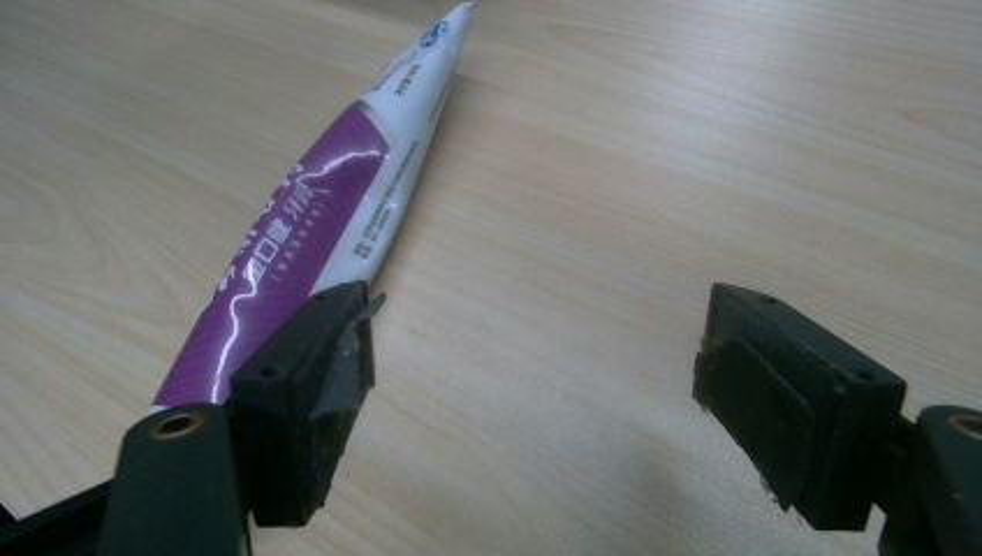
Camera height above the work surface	13.6 centimetres
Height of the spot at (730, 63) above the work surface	0.0 centimetres
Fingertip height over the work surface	3.7 centimetres
